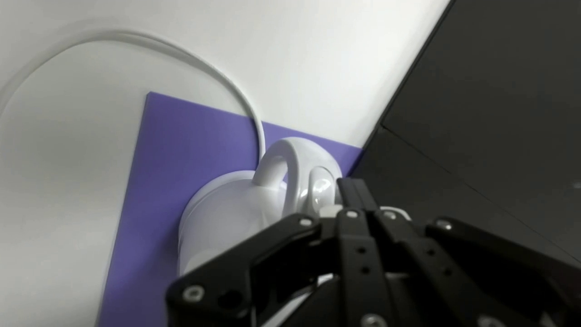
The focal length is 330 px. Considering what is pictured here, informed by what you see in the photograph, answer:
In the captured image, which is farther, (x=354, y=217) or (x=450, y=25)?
(x=450, y=25)

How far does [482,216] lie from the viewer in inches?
17.33

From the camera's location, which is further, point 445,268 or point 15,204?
point 15,204

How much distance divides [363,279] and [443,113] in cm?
35.4

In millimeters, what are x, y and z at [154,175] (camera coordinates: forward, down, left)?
(325, 10, 135)

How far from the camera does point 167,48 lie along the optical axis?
0.993 feet

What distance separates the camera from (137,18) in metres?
0.292

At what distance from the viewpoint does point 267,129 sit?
1.126 ft

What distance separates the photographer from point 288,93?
0.341 m

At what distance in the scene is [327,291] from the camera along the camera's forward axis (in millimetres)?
90

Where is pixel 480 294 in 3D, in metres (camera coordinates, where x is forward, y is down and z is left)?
(0.078, 0.030, -0.044)

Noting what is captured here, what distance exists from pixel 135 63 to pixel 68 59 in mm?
53

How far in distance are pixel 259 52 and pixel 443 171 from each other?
26.1cm

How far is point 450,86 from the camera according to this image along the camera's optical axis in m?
0.384

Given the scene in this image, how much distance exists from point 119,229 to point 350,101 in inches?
10.63

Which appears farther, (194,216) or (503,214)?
(503,214)

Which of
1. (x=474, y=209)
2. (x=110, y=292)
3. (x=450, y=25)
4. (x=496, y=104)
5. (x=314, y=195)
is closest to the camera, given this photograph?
(x=314, y=195)

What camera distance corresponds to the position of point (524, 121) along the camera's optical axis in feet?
1.377

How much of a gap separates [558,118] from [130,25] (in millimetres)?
509

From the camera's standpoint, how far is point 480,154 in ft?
1.362

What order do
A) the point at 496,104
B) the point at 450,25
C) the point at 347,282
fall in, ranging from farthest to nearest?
the point at 496,104 > the point at 450,25 > the point at 347,282

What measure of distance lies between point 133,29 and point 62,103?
3.55 inches

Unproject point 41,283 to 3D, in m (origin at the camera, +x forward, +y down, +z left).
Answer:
(0.322, 0.114, 0.241)
